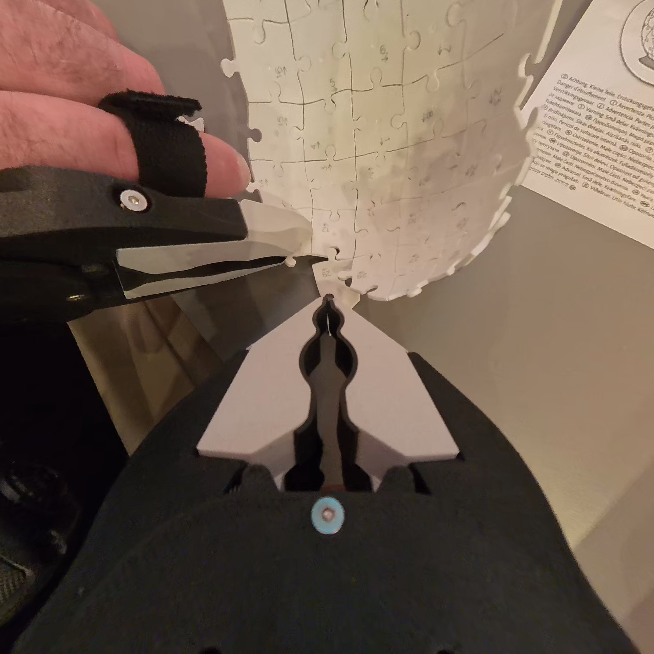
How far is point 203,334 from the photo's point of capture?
17.2cm

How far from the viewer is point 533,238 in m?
0.14

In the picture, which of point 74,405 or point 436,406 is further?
point 74,405

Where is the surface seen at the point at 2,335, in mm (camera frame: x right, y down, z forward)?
(-175, 5, 148)

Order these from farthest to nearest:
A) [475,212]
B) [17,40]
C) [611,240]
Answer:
[611,240]
[475,212]
[17,40]

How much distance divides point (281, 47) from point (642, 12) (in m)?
0.17

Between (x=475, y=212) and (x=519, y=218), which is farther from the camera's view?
(x=519, y=218)

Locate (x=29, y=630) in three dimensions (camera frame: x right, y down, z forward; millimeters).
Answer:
(-44, 45, 40)

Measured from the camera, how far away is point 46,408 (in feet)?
0.51

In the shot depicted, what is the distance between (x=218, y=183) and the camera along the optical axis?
0.10 metres

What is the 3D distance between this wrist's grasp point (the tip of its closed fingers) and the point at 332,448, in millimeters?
84

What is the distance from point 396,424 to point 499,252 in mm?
121

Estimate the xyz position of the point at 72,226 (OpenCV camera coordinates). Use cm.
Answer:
(-5.9, -2.3, 6.4)

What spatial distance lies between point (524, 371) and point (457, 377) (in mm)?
32

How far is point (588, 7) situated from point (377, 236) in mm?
152

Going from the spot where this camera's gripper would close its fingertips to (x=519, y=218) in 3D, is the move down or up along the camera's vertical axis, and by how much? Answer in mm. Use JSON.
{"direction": "up", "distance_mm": 42}

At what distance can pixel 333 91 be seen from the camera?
126mm

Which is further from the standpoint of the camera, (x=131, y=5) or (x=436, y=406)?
(x=131, y=5)

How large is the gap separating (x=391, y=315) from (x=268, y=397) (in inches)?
3.75

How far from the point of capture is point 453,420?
72mm

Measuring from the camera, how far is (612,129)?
13.4 centimetres

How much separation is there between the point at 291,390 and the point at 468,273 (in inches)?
4.64

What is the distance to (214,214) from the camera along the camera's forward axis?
0.308 feet

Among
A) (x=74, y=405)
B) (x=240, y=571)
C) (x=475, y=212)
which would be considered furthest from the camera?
(x=74, y=405)

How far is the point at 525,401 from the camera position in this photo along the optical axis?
140 mm

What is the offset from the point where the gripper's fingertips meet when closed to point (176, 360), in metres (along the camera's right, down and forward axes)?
(-0.109, 0.039, 0.045)

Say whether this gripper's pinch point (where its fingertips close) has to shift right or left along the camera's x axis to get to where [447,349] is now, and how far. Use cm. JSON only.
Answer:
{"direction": "right", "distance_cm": 6.4}
